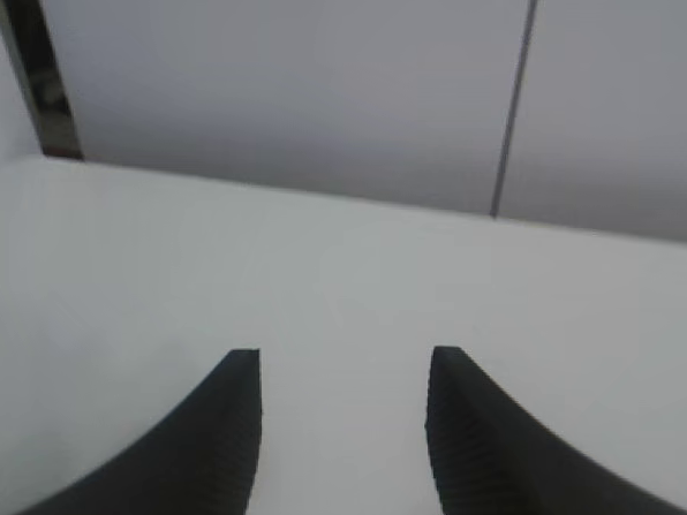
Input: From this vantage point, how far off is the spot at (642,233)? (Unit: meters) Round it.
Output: About 0.50 m.
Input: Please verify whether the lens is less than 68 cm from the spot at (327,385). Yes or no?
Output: Yes.
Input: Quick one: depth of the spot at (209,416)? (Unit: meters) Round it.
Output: About 0.09 m.
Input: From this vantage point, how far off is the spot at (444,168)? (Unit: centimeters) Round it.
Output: About 51 cm.
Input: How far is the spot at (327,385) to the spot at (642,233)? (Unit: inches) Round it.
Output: About 13 in.
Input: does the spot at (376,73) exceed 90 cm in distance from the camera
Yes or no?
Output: No.
